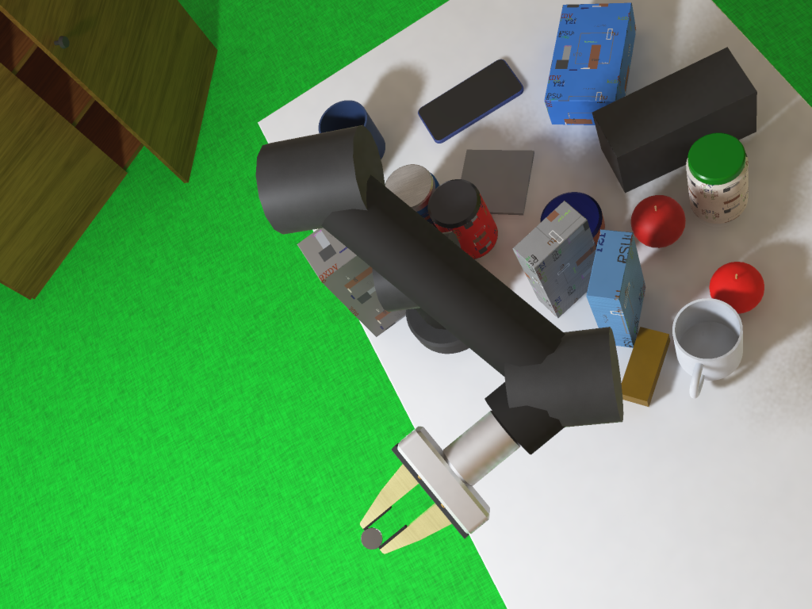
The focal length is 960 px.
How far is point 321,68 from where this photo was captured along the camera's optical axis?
2644 mm

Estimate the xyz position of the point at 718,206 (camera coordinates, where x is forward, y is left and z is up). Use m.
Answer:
(1.221, -0.399, 0.125)

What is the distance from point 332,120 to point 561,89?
1.158ft

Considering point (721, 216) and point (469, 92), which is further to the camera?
point (469, 92)

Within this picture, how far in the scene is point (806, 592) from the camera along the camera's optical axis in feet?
3.526

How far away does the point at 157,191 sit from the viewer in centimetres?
266.4

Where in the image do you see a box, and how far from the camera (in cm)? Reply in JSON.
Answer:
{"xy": [558, 258], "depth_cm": 116.9}

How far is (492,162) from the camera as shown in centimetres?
140.9

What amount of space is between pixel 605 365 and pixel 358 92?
0.839 meters

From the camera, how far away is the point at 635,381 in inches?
47.24

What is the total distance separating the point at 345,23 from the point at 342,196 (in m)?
1.937

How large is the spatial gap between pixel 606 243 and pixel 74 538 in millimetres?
1717

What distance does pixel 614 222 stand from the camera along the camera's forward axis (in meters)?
1.318

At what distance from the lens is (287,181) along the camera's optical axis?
2.886 ft

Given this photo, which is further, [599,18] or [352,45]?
[352,45]

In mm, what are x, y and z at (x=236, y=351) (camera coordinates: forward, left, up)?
(2384, 423, -118)

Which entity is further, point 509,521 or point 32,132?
point 32,132

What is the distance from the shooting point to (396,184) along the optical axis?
1.335 m
